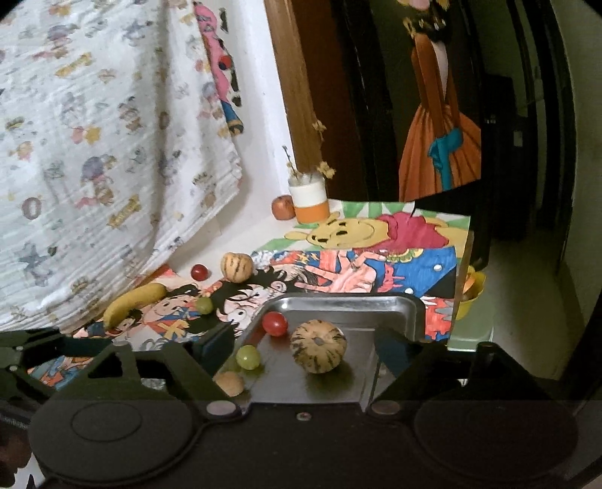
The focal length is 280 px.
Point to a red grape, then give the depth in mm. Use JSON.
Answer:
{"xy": [275, 322], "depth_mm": 315}

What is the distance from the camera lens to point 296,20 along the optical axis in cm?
48.4

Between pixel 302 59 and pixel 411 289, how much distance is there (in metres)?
0.55

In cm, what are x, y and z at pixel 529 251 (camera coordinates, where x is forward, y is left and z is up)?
(140.6, -146.7, 4.9)

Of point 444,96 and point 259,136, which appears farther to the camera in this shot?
point 444,96

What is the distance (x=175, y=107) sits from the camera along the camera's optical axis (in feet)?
1.47

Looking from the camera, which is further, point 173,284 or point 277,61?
point 277,61

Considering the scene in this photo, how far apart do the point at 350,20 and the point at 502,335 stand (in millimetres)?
1296

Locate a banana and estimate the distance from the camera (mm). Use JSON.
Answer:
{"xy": [134, 301], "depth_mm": 413}

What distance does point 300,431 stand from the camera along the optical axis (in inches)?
1.92

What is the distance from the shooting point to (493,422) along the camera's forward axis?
0.135 feet

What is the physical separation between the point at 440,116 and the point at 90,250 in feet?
3.69

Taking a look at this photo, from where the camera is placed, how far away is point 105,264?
382 millimetres

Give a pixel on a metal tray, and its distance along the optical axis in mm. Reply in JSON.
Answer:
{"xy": [350, 304], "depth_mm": 337}

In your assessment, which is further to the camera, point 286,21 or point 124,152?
point 286,21

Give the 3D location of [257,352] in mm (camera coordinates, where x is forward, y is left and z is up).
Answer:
(283, 49, -98)

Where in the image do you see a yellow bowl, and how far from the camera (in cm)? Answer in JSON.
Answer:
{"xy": [470, 297], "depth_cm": 55.7}

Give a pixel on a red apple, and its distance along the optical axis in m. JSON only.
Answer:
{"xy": [283, 207], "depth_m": 0.670}

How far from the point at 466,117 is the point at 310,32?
776mm

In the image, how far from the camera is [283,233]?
618 mm

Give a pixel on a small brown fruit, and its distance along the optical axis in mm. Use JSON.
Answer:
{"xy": [230, 382], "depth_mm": 243}

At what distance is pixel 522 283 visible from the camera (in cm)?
118.4

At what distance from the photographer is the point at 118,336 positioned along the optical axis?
0.36 m
